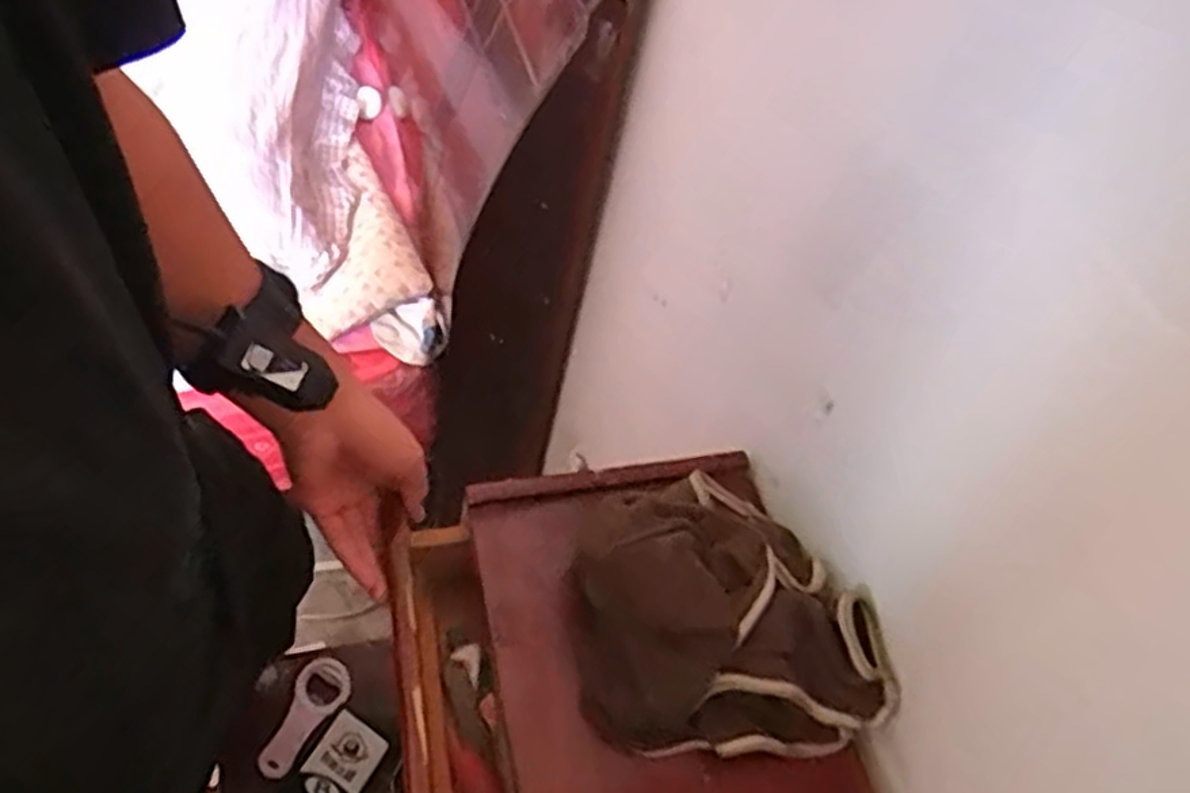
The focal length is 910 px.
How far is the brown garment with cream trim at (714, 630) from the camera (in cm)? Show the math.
Edges: (567, 614), (876, 614)
Actual span ≈ 18.4 cm
Apparent span = 876 − 567 = 309 px
Distance from the camera = focal length × actual span / apparent span = 910 × 18.4 / 309 = 54.2 cm
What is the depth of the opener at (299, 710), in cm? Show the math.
Edges: (342, 663), (257, 768)
Actual span ≈ 11.4 cm
Apparent span = √((342 − 257)² + (768 − 663)²) = 135 px
Distance from the camera = focal length × actual span / apparent span = 910 × 11.4 / 135 = 76.8 cm
